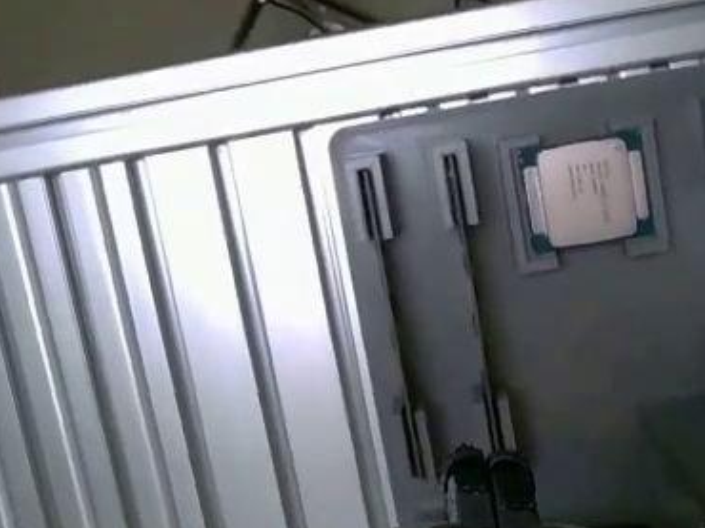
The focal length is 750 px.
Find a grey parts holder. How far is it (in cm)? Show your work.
Location: (507, 344)
Edges: (564, 91), (633, 516)
Size in the image = √((633 − 564)² + (516 − 91)²) = 431 px
Real size ≈ 19.4 cm
Distance from the camera = focal length × real size ÷ size in the image = 750 × 19.4 ÷ 431 = 33.8 cm
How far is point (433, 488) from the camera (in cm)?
34.6
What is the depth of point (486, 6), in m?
0.325
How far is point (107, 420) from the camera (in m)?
0.359
